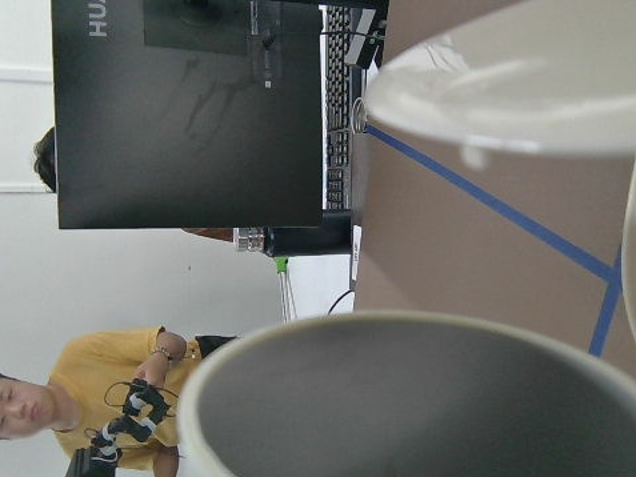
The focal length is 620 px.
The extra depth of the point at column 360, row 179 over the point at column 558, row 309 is 44 cm.
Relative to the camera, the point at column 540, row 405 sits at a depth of 13 cm.
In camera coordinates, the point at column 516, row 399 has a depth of 13 cm.
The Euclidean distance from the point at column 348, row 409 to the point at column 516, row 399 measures 4 cm.
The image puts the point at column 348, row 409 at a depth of 14 cm.
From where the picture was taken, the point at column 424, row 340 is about 15 cm away.
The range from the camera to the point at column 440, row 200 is 57 cm.
